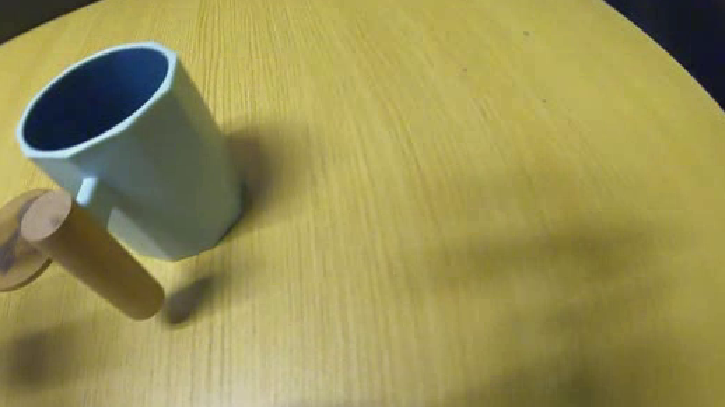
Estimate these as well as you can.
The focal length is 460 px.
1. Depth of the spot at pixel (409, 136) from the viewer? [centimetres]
27.2 cm.
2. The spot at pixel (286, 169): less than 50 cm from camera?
Yes.
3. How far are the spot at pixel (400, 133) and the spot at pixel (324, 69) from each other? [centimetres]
9.0 cm.
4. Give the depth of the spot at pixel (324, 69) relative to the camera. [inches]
12.6 in.
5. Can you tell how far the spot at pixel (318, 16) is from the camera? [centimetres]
37.3 cm.
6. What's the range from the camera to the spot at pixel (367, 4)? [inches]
15.1 in.
